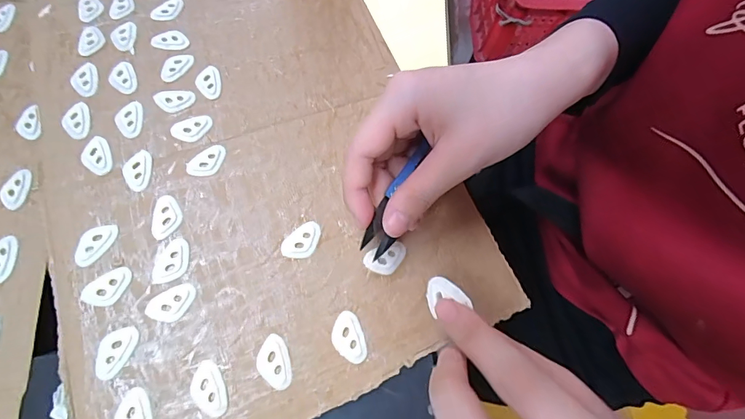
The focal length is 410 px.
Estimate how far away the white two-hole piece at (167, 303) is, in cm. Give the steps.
Opposite edges: (147, 317), (195, 289)
True size: about 3.0 cm
Size in pixels = sqrt((195 - 147)^2 + (317 - 289)^2) = 56 px
Distance = focal length * true size / size in pixels = 410 * 3.0 / 56 = 22.0 cm
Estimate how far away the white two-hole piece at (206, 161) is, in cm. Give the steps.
Opposite edges: (188, 174), (225, 148)
True size: about 2.8 cm
Size in pixels = sqrt((225 - 188)^2 + (174 - 148)^2) = 45 px
Distance = focal length * true size / size in pixels = 410 * 2.8 / 45 = 25.5 cm
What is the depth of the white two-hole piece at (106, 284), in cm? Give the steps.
Opposite edges: (83, 303), (130, 270)
True size: about 3.1 cm
Size in pixels = sqrt((130 - 83)^2 + (303 - 270)^2) = 57 px
Distance = focal length * true size / size in pixels = 410 * 3.1 / 57 = 22.3 cm
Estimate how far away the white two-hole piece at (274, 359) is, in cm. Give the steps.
Opposite edges: (270, 334), (280, 391)
True size: about 3.0 cm
Size in pixels = sqrt((280 - 270)^2 + (391 - 334)^2) = 58 px
Distance = focal length * true size / size in pixels = 410 * 3.0 / 58 = 21.2 cm
